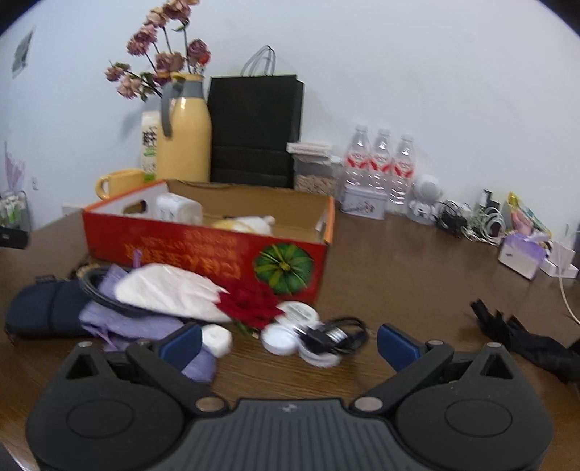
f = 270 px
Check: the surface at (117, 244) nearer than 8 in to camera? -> No
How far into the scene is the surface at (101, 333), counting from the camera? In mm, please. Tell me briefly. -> From where the picture was taken, the surface at (101, 333) is about 163 mm away.
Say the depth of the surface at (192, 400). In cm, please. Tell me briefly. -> The distance between the lens and the surface at (192, 400) is 5.7 cm.
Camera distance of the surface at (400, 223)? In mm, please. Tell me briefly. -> The surface at (400, 223) appears at a camera distance of 619 mm.
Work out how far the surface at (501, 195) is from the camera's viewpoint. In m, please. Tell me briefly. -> Measured from the camera, the surface at (501, 195) is 0.621 m away.
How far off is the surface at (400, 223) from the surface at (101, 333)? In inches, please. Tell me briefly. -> The estimated distance from the surface at (400, 223) to the surface at (101, 333) is 24.9 in.
